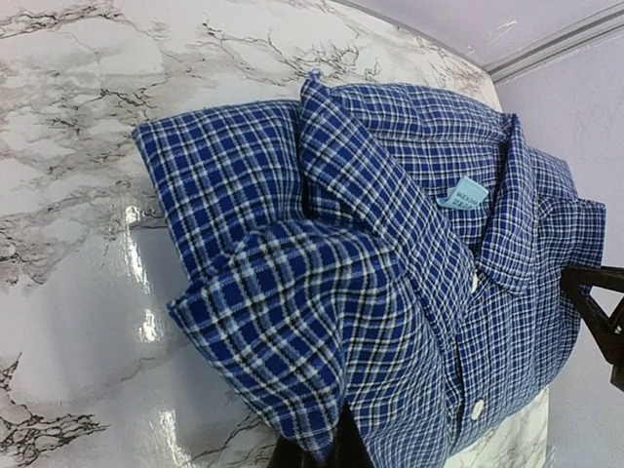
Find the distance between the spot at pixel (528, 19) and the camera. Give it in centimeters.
33.8

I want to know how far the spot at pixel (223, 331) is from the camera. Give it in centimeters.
6.7

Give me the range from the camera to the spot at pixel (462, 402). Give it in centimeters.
15.2

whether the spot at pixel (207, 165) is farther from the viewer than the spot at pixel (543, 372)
no

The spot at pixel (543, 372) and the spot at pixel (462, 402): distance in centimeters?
11.6

